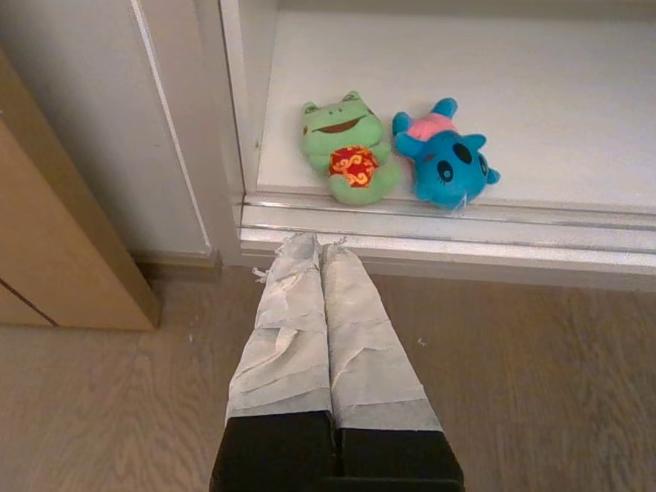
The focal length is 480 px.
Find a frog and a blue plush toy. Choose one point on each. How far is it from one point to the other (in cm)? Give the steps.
Frog: at (346, 149), depth ≈ 72.1 cm
Blue plush toy: at (454, 173), depth ≈ 68.0 cm
Offset across the image ≈ 15.5 cm
Depth offset = 72.1 − 68.0 = 4.1 cm
Total distance = √(offset across the image² + depth offset²) = √(15.5² + 4.1²) = 16.0 cm
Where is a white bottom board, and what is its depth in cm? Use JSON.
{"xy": [566, 75], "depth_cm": 86.7}
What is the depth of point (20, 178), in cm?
37.8
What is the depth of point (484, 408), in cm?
69.9
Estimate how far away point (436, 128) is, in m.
0.727
